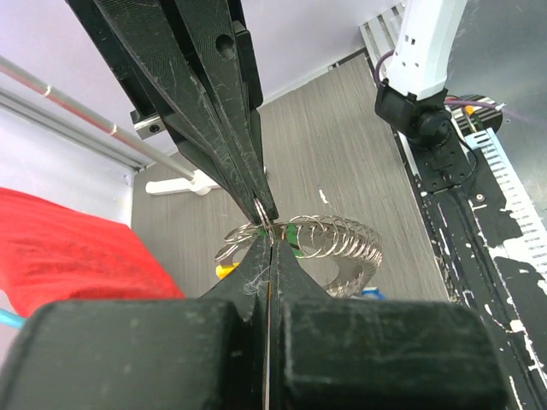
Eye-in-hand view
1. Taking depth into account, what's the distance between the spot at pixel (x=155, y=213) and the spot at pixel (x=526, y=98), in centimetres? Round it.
about 80 centimeters
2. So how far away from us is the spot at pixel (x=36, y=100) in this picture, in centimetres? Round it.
about 76 centimeters
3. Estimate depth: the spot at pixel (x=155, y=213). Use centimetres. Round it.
about 86 centimeters
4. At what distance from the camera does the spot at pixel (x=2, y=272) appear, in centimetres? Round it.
about 37 centimeters
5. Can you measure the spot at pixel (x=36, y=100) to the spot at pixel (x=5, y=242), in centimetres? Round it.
about 50 centimeters
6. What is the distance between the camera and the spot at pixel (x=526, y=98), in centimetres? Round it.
about 49 centimeters
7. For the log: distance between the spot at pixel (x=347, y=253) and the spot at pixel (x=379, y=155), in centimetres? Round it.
about 45 centimeters
